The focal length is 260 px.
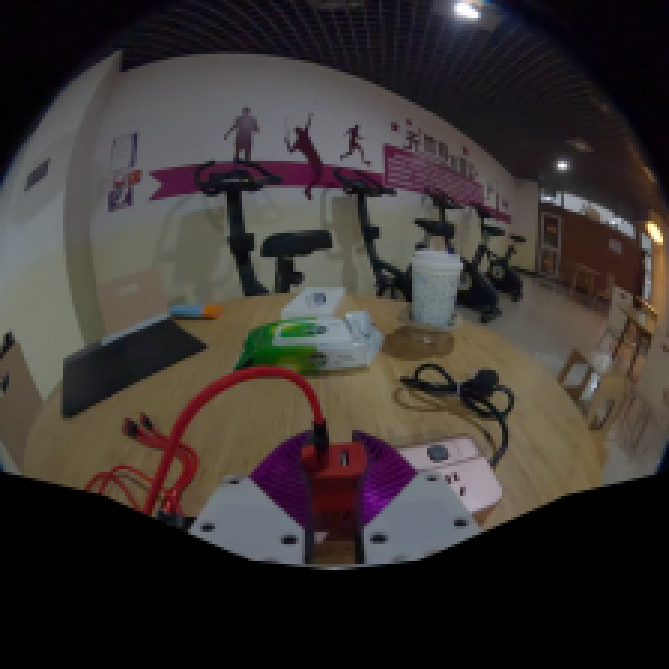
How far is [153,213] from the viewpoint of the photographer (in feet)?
4.277

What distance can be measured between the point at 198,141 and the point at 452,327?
196.8cm

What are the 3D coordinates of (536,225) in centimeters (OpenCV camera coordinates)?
(516.4, -277.1, 470.0)

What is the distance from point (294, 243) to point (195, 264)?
1137 mm

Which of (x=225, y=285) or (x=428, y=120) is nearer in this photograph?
(x=225, y=285)

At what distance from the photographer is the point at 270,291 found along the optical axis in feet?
6.639

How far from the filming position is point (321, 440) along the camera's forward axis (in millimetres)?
137

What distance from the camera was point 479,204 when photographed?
358.5cm

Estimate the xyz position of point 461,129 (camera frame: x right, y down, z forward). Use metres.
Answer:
(1.979, -3.180, 2.715)

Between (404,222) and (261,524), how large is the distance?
300.5cm

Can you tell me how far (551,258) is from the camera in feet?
15.385

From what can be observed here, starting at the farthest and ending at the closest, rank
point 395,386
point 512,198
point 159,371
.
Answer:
point 512,198 → point 159,371 → point 395,386

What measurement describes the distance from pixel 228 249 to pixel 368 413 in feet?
5.979

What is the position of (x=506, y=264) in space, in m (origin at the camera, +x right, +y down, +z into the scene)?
(2.632, -1.062, 3.274)

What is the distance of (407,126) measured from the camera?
220.1cm

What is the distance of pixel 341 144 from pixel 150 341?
2.300m

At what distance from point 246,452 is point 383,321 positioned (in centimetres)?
38.0

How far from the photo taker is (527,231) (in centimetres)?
493.8

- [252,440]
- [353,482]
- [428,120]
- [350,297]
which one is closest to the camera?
[353,482]

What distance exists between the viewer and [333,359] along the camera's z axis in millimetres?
355

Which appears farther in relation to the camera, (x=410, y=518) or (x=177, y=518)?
(x=177, y=518)

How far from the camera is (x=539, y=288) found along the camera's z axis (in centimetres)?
419.5
